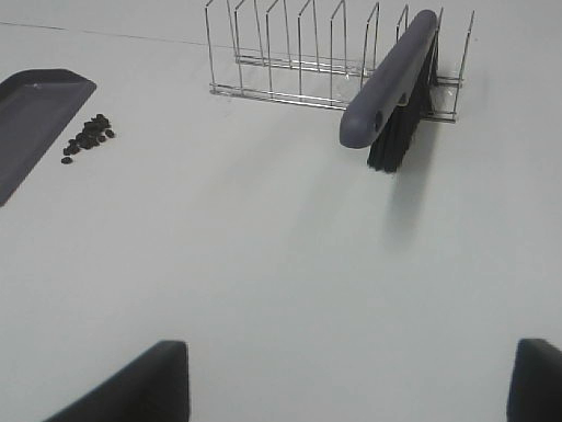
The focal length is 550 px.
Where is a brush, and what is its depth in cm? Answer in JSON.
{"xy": [393, 83], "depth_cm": 45.6}
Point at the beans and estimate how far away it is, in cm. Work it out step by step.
Position in the image: (88, 135)
Opposite edges: (62, 151), (110, 123)
Apparent size = sqrt((110 - 62)^2 + (151 - 123)^2) = 56 px
Real size: about 6.0 cm
Distance = focal length * real size / apparent size = 550 * 6.0 / 56 = 58.9 cm
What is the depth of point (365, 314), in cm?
44.5
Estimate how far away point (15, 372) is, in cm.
40.0
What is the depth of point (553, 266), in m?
0.49
